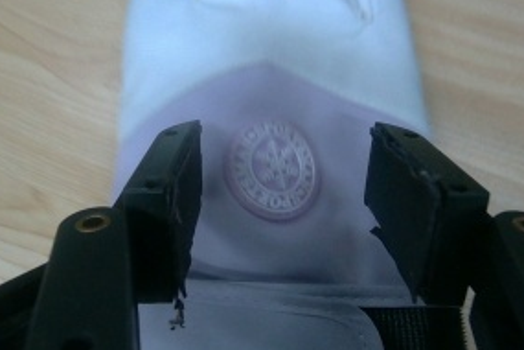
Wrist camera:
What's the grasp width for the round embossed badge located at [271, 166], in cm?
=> 2.2 centimetres
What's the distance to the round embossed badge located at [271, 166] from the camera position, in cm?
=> 10.4 centimetres
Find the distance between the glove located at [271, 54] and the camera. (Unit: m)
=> 0.127 metres
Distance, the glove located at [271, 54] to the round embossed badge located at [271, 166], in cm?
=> 4.1 centimetres
